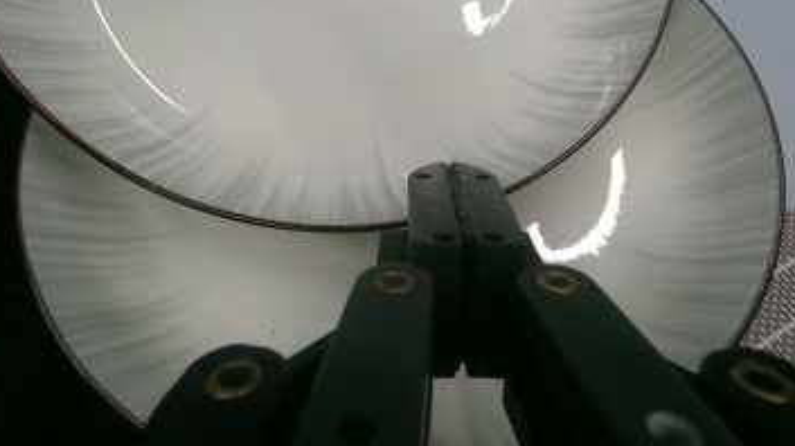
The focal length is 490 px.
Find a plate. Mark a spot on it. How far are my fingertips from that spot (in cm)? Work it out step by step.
Where the fingertips would meet: pixel (447, 231), depth ≈ 11.2 cm
Plate: pixel (269, 64), depth ≈ 15.5 cm
Ahead = object depth - fingertip depth = 15.5 - 11.2 = 4.3 cm
Right of the fingertips ≈ -5.3 cm
Down from the fingertips ≈ -5.0 cm
Distance = √(ahead² + right² + down²) = √(4.3² + (-5.3)² + (-5.0)²) = 8.5 cm
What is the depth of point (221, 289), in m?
0.129
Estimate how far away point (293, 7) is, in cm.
16.1
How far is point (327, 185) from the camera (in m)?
0.137
